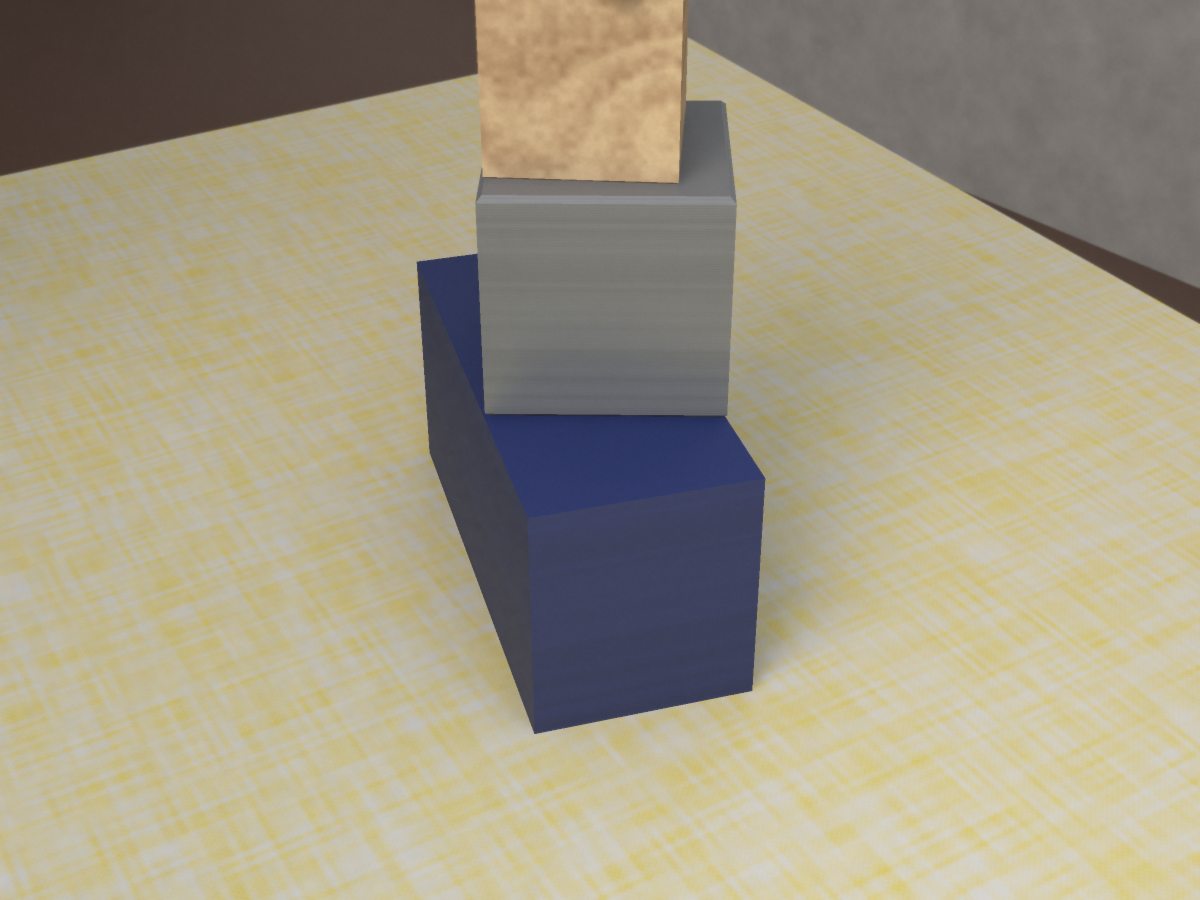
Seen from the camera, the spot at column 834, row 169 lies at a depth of 571 millimeters.
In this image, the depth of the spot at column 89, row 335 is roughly 481 millimeters.
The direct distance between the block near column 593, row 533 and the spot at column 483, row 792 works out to 55 millimeters.
